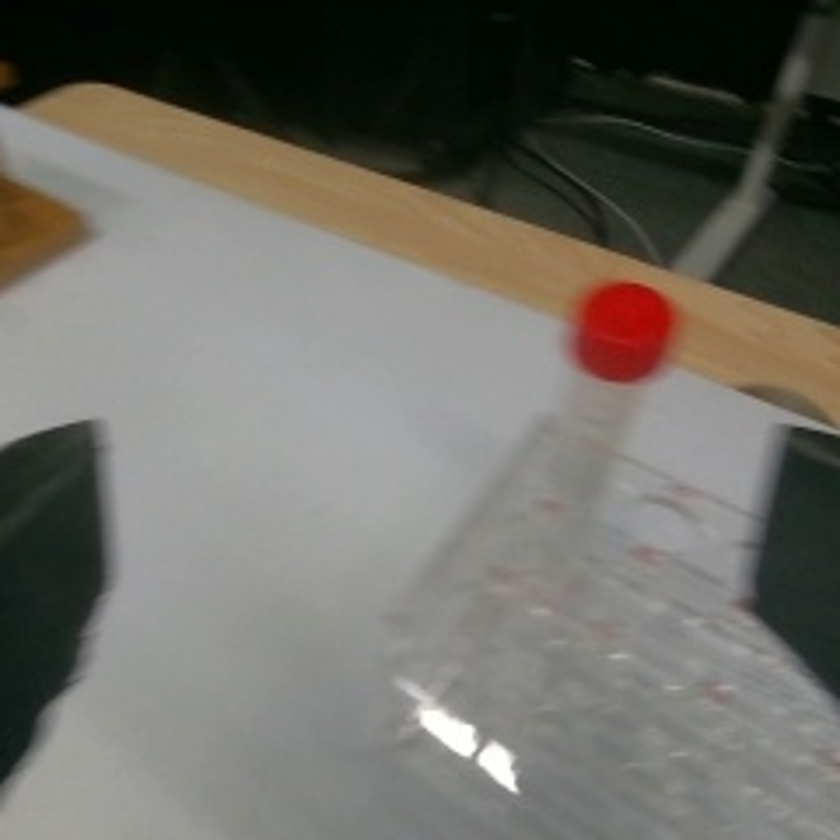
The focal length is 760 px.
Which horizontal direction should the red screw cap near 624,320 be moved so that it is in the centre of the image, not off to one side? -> left
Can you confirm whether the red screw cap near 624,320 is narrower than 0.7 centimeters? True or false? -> false
